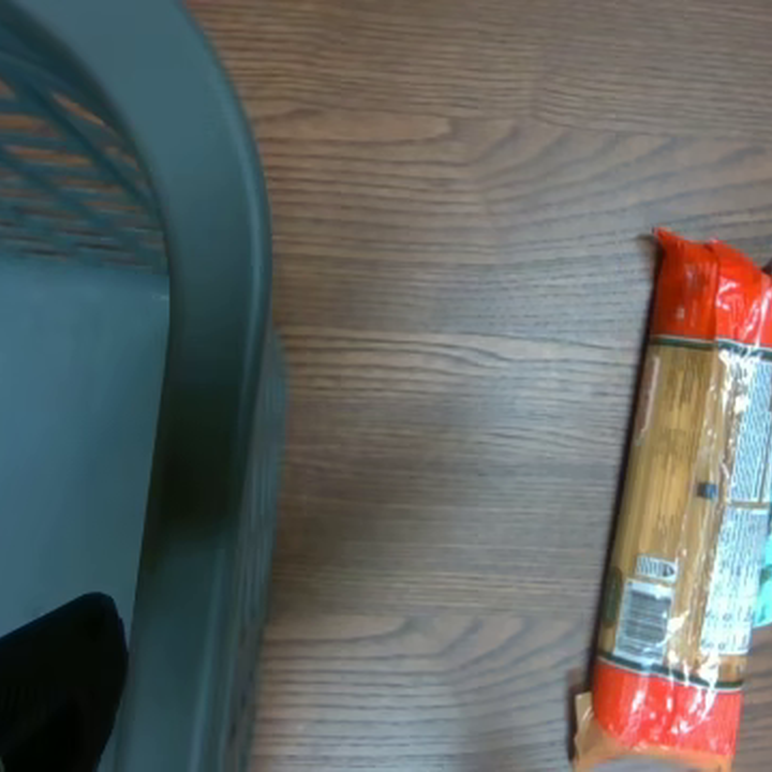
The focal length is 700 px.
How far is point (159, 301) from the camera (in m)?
0.37
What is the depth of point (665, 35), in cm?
40.4
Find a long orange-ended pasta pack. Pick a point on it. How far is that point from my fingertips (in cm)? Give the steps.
Where the fingertips would meet: at (473, 634), depth ≈ 9.5 cm
Long orange-ended pasta pack: at (657, 708), depth ≈ 37.8 cm
Forward = object depth - fingertip depth = 37.8 - 9.5 = 28.3 cm
Right of the fingertips ≈ 9.7 cm
Down from the fingertips ≈ 14.1 cm
Straight-line distance = √(forward² + right² + down²) = √(28.3² + 9.7² + 14.1²) = 33.1 cm
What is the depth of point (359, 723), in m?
0.40
